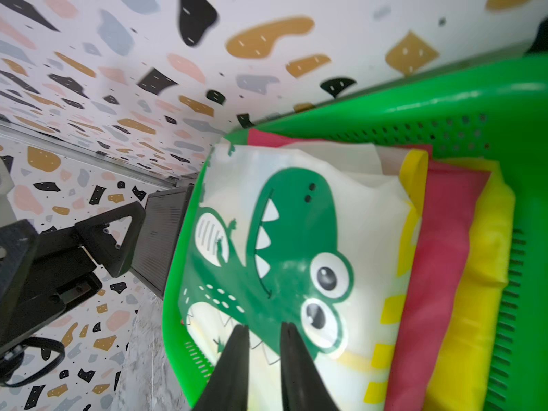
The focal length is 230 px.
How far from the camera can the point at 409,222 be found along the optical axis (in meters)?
0.115

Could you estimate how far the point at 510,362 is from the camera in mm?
149

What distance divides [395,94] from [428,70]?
0.078ft

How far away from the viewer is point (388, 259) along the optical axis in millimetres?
116

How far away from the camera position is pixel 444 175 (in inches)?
6.04

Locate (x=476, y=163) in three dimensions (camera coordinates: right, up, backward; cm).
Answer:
(13.2, 2.5, -15.5)

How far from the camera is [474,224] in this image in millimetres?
156

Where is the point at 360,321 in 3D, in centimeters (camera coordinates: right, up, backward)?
(4.3, -5.5, -11.8)

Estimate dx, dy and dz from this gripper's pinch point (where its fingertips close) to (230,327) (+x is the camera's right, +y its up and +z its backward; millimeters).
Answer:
(-35, -47, -101)

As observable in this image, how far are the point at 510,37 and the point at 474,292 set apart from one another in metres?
0.137

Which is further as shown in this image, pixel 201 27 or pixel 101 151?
pixel 101 151

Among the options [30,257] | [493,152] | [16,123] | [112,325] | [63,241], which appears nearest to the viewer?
[30,257]

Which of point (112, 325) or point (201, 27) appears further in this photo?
point (112, 325)

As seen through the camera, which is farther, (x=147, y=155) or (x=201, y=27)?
(x=147, y=155)

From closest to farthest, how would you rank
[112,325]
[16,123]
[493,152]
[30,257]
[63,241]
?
[30,257] < [493,152] < [63,241] < [16,123] < [112,325]

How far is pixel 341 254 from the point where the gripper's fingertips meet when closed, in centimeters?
5.5

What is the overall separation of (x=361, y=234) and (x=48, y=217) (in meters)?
0.773

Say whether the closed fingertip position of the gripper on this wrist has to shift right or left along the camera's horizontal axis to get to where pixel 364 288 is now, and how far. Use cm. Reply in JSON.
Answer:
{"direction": "right", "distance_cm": 4.8}

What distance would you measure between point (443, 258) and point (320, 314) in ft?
0.280

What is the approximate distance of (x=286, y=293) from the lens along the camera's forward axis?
153mm

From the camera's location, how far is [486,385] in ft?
0.490

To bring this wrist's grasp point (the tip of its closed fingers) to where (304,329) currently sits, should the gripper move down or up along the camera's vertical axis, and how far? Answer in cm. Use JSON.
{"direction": "down", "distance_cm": 1.9}

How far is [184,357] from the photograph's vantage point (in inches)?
10.13

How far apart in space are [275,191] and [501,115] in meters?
0.128

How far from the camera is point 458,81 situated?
0.125 m

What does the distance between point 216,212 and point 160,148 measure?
30.5 centimetres

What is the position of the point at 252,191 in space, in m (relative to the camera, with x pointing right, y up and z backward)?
(-0.017, 0.011, -0.182)
